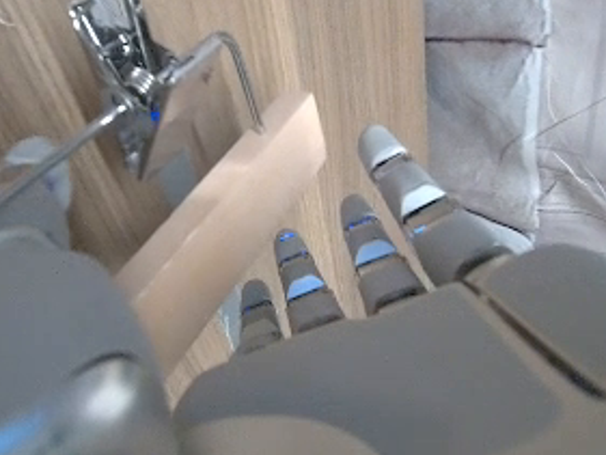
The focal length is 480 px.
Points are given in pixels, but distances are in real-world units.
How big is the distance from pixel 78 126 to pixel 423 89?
1.055 ft

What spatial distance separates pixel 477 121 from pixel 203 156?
11.60 inches

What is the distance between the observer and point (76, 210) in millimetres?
177

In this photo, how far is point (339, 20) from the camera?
0.292 metres

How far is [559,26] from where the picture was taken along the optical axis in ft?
1.133

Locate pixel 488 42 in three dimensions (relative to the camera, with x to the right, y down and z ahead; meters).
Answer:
(0.144, -0.134, 0.381)

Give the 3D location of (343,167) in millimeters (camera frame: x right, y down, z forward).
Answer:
(28, -40, 339)

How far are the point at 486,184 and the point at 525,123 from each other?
79 mm

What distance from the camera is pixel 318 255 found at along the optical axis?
1.110 ft

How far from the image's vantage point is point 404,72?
1.247ft

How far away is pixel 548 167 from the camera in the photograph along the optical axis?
1.381 feet

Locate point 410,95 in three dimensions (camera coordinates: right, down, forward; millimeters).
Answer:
(88, -101, 403)

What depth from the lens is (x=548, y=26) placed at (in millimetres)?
350

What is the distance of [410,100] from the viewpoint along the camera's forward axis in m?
0.405

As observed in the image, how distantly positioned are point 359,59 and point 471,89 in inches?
5.52

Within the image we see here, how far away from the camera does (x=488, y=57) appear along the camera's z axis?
38.7cm

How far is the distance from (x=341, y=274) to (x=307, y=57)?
0.157 m

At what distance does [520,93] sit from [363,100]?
14.0 cm
